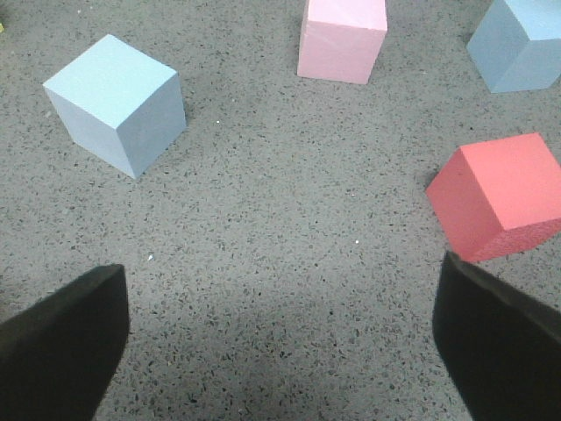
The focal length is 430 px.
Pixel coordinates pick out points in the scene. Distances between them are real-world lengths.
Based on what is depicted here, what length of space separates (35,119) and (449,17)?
0.393 meters

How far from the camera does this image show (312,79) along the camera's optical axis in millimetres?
380

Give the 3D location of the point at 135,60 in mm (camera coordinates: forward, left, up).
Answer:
(290, 98, 87)

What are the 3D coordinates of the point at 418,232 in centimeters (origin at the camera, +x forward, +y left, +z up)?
(31.4, -10.0, -3.0)

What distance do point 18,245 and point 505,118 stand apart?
15.40 inches

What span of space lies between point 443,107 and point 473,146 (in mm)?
107

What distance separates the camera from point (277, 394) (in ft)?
0.829

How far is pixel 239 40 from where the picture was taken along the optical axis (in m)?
0.395

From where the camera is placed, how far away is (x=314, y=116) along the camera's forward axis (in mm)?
360

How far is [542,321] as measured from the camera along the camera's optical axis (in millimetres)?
69

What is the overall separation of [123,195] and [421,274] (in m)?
0.216

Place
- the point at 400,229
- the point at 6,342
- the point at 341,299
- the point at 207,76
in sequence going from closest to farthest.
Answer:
the point at 6,342, the point at 341,299, the point at 400,229, the point at 207,76

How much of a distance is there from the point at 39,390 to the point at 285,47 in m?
0.369

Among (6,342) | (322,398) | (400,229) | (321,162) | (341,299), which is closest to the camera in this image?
(6,342)

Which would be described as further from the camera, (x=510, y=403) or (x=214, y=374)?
(x=214, y=374)

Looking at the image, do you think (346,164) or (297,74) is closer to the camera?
(346,164)

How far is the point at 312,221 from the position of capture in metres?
0.311

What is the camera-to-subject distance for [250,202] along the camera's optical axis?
1.029 feet

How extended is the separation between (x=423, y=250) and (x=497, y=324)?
0.238 m

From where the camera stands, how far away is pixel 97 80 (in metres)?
0.279

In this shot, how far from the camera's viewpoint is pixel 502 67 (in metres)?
0.374

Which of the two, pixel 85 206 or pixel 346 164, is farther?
pixel 346 164

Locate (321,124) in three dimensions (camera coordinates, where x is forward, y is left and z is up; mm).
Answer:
(356, -33, 55)
